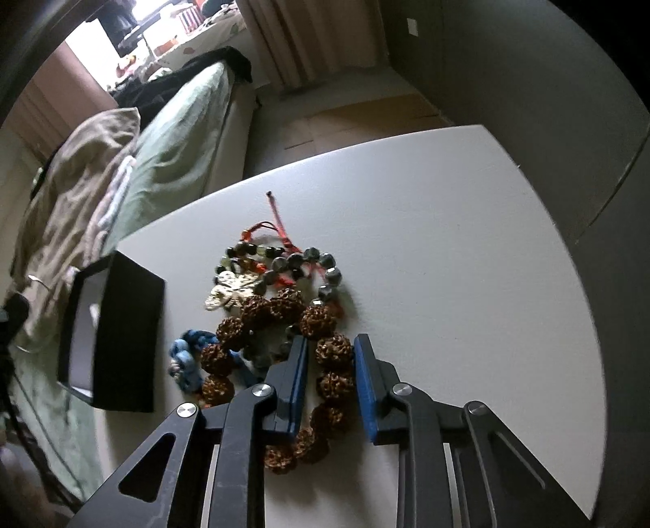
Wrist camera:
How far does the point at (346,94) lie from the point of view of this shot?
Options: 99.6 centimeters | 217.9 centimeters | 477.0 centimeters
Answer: 99.6 centimeters
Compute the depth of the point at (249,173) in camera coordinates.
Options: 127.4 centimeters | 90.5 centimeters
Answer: 90.5 centimeters
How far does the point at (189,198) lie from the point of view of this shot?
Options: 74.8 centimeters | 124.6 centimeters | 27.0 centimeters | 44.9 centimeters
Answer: 44.9 centimeters
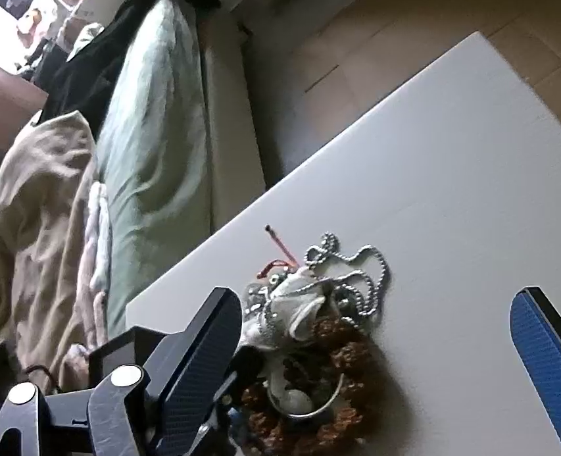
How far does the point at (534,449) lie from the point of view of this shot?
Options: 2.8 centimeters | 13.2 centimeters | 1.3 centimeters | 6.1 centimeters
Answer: 13.2 centimeters
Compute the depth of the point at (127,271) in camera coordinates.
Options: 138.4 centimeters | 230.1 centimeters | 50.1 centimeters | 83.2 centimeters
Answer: 50.1 centimeters
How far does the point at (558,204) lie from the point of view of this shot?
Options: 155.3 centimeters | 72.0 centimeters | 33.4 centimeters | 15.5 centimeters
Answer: 15.5 centimeters
